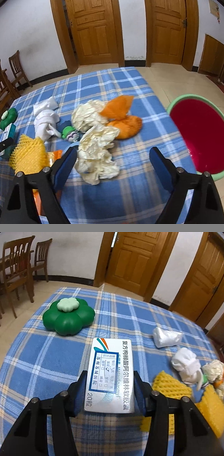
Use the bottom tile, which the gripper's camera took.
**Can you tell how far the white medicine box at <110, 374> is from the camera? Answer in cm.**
about 10.4 cm

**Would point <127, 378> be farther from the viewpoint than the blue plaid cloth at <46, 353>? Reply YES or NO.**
NO

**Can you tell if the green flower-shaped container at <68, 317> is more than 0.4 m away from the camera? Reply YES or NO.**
NO

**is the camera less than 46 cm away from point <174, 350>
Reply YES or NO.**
YES

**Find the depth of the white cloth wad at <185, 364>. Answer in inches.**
about 5.5 in

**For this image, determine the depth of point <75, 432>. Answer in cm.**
about 8.2 cm

